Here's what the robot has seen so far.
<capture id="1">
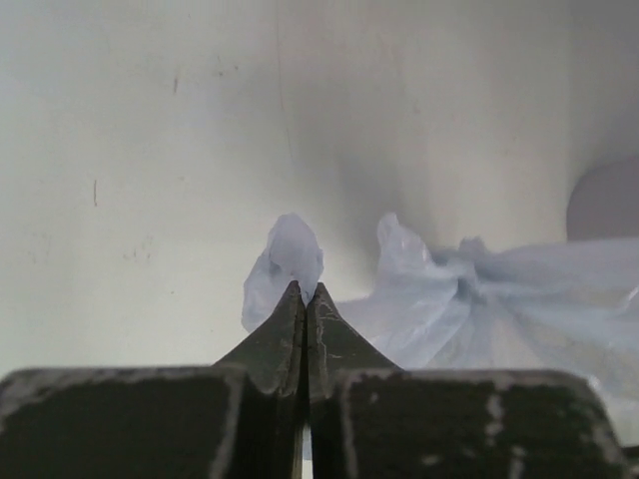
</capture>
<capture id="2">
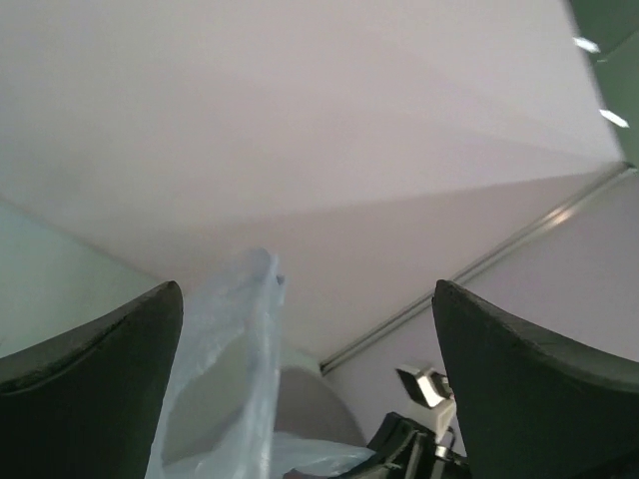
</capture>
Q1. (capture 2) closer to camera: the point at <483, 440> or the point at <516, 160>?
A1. the point at <483, 440>

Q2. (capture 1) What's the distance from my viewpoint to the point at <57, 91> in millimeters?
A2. 418 mm

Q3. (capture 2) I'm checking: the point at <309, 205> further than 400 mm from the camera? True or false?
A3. true

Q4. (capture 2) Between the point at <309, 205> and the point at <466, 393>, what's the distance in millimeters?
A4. 788 mm

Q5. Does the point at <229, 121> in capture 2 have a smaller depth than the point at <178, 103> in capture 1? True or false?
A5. false

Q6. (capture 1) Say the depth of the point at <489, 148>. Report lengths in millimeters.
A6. 558 mm

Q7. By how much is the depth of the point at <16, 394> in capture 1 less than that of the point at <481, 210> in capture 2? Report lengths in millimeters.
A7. 979 mm

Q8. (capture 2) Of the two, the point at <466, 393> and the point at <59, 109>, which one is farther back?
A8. the point at <59, 109>

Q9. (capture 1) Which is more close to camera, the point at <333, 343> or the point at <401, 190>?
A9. the point at <333, 343>

